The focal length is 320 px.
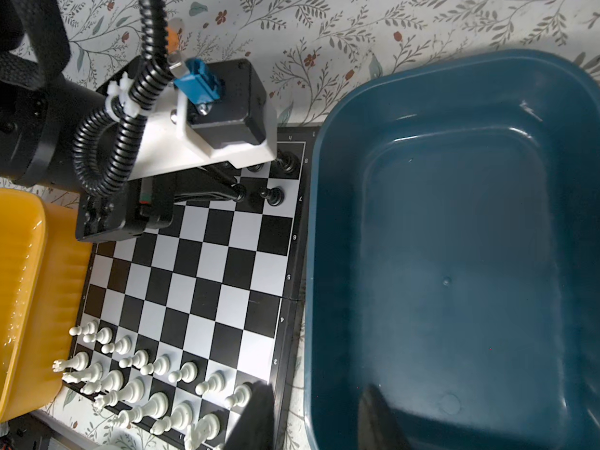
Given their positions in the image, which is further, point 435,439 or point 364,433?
point 435,439

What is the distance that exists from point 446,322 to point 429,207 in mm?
79

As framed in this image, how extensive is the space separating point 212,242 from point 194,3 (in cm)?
29.2

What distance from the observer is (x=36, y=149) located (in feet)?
0.532

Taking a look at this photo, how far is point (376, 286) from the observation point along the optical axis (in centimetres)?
25.2

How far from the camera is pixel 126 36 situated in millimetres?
459

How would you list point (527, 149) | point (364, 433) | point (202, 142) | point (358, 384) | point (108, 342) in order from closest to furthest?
1. point (364, 433)
2. point (202, 142)
3. point (527, 149)
4. point (358, 384)
5. point (108, 342)

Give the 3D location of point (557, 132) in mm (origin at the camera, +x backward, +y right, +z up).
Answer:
(-194, 163, 55)

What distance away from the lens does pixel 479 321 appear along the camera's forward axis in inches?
8.55

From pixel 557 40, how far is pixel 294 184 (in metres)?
0.221

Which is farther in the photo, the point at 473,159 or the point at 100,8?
the point at 100,8

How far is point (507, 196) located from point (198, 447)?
0.315 meters

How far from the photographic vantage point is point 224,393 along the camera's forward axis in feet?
0.942

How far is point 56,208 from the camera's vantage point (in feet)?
1.268

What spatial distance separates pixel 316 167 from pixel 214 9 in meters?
0.287

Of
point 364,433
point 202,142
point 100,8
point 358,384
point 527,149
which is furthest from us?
point 100,8

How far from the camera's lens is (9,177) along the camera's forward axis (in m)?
0.169

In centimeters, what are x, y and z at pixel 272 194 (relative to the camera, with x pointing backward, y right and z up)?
(-27.7, -2.3, 2.5)

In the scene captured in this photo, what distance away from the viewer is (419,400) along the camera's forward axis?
0.228m

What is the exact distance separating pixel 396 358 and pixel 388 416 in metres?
0.176

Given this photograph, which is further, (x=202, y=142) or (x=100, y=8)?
(x=100, y=8)

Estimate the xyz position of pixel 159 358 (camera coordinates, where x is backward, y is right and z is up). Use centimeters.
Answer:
(-31.8, -13.2, -11.9)

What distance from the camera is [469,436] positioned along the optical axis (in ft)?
0.691
